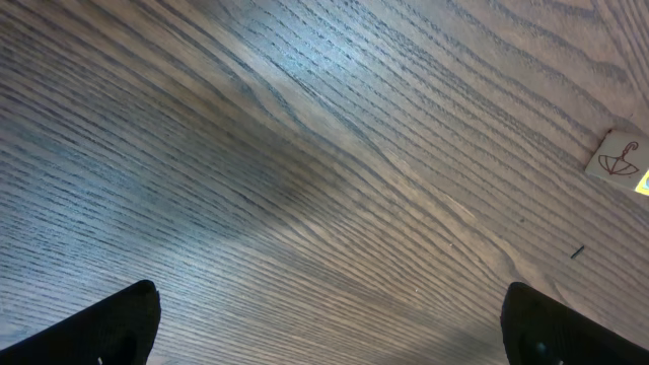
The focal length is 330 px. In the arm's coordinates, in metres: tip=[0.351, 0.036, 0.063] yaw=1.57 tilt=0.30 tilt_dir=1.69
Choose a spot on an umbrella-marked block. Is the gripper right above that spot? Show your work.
Umbrella-marked block: at (619, 163)
Going straight down, the gripper lands at: (279, 192)
Offset right in the image ≈ 0.205 m
Offset up in the image ≈ 0.000 m
Image right, in the arm's axes = (cos(yaw), sin(yaw)) = (cos(1.57), sin(1.57)) = (0.001, 1.000)
Image up, in the arm's axes = (-sin(yaw), cos(yaw)) = (-1.000, 0.001)
Move = offset right × image right + offset up × image up = 0.205 × (0.001, 1.000) + 0.000 × (-1.000, 0.001) = (0.000, 0.205) m
Target = tip + move = (0.351, 0.036) + (0.000, 0.205) = (0.351, 0.241) m
Length of the move = √(0.000² + 0.205²) = 0.205 m
Lined up (within 0.02 m)? 0.205 ≥ 0.02, so no
